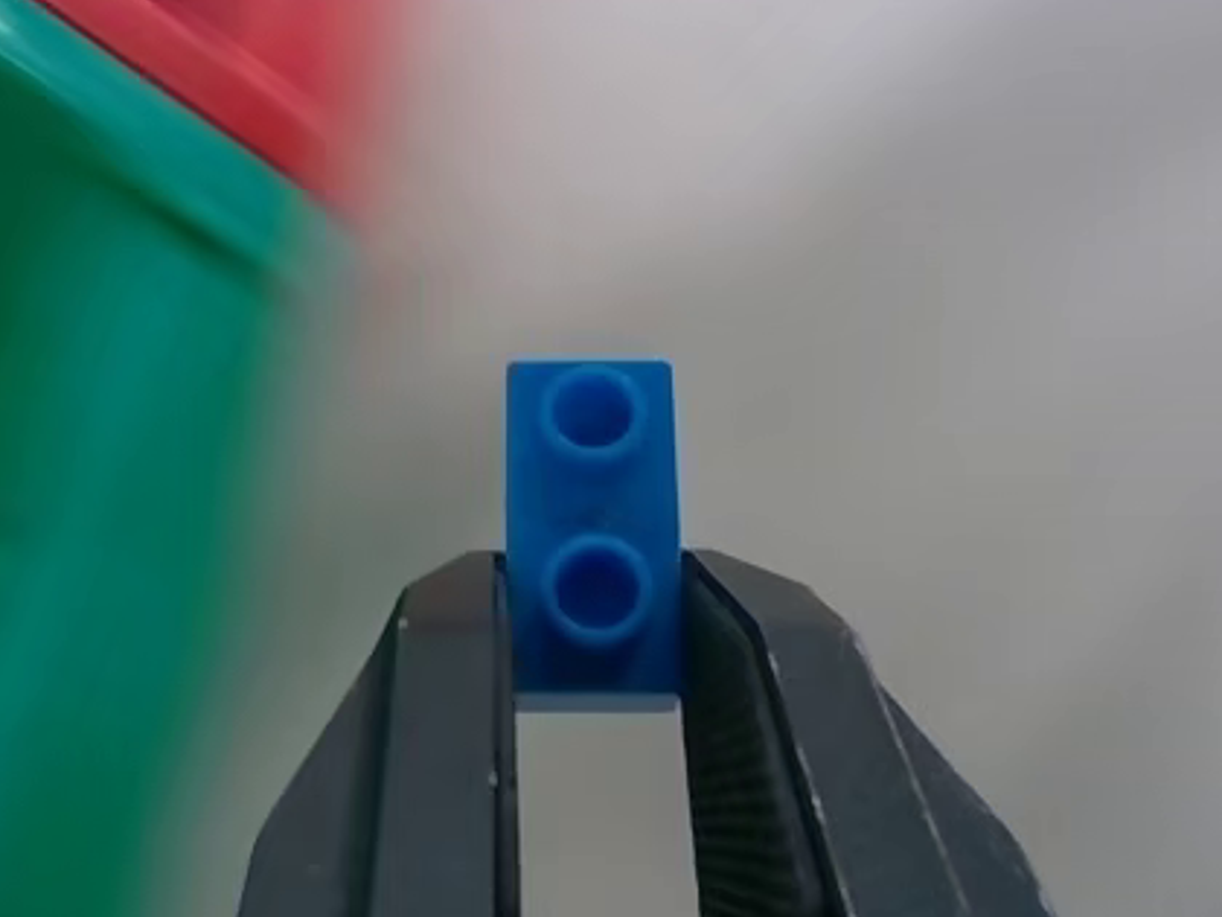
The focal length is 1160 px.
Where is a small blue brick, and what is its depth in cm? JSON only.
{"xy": [592, 484], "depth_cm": 9.6}
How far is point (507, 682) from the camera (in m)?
0.07
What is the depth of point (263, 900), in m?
0.06
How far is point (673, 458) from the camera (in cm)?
9.7
